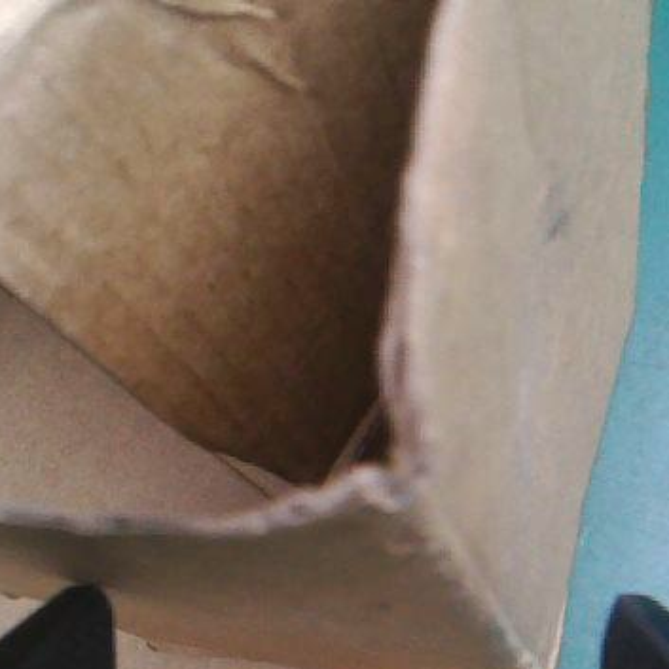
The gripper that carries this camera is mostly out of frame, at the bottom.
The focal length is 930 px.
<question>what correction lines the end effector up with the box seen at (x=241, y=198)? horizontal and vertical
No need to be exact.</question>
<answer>1 cm to the left, 6 cm up.</answer>
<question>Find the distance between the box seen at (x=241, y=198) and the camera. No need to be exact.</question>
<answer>10 cm.</answer>
